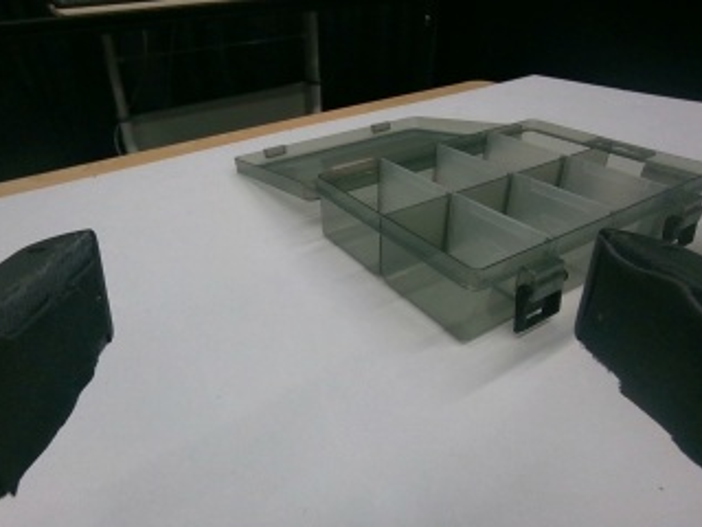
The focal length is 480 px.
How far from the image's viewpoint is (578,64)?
1251 millimetres

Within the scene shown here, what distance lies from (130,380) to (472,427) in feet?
0.476

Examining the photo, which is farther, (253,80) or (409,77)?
(409,77)

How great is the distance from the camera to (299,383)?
0.204 meters

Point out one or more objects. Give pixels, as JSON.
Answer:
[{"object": "box", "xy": [503, 207]}]

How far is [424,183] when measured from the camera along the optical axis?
286 mm

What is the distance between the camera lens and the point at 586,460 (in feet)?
0.578

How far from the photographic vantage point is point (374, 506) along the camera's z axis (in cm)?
15.9

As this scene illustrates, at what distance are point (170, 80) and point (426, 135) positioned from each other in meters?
1.325

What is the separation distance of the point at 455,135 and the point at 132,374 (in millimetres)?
389

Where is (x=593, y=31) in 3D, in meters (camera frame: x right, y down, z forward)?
(0.581, -0.558, 1.195)

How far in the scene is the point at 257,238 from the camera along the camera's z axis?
314 millimetres

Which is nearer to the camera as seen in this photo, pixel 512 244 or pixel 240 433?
pixel 240 433

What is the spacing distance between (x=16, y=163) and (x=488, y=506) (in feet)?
5.400

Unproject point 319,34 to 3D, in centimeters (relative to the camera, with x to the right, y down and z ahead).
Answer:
(-10.8, -76.0, 157.1)

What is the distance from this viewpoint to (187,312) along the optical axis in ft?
0.801

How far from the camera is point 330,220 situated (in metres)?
0.300

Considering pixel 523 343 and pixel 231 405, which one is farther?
pixel 523 343
